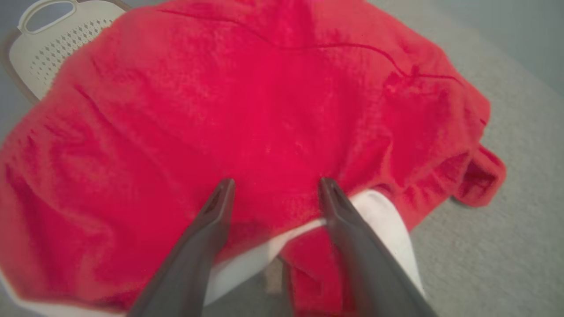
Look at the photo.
Measure how far the white perforated basket @ (48,39) and point (521,97) are from each other. Reply in plain English.
I get 30.8 inches.

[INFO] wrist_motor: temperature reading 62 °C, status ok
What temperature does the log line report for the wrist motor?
62 °C

farther from camera: the white perforated basket @ (48,39) or point (393,10)? Reply in plain English.
I think the white perforated basket @ (48,39).

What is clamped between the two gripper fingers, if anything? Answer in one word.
Nothing

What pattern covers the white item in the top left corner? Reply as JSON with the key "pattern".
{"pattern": "small holes"}

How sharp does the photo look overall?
Soft and slightly blurry

